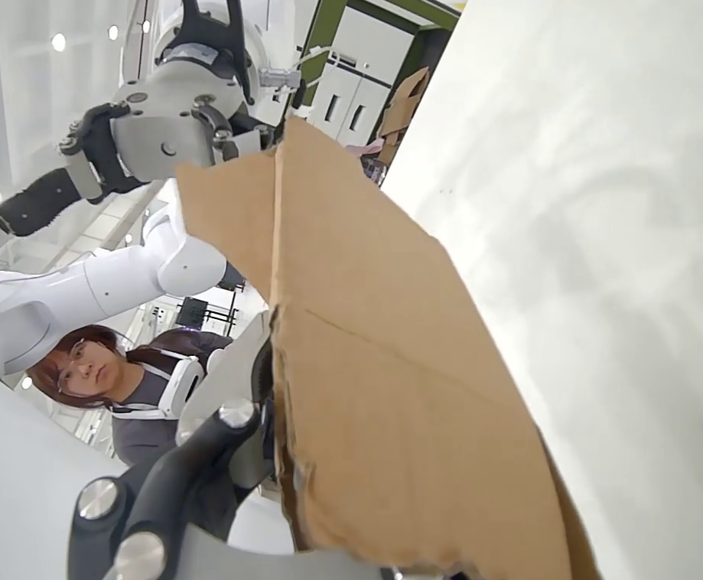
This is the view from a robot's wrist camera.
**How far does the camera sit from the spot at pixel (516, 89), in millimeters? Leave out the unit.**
375

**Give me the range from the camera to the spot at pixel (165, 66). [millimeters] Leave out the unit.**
197

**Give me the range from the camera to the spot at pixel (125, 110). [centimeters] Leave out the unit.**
17.2

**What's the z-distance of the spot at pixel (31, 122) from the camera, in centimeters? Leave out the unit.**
413.7

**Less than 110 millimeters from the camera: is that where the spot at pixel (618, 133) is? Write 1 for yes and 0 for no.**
0

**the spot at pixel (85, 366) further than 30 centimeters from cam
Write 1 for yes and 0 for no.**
1

